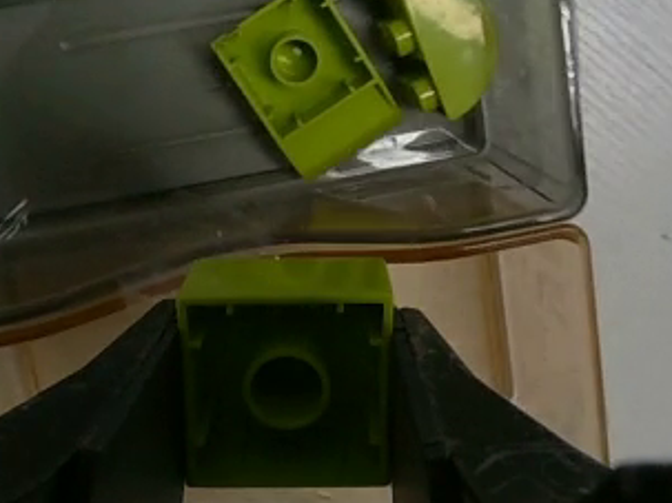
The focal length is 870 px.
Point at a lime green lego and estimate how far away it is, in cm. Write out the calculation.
Location: (287, 335)
Edge pixels: (284, 258), (284, 486)
Size in pixels = 486 - 258 = 228 px
Real size: about 3.5 cm
Depth = focal length * real size / size in pixels = 870 * 3.5 / 228 = 13.4 cm
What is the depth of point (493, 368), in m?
0.274
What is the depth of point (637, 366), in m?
0.280
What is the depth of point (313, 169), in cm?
23.2
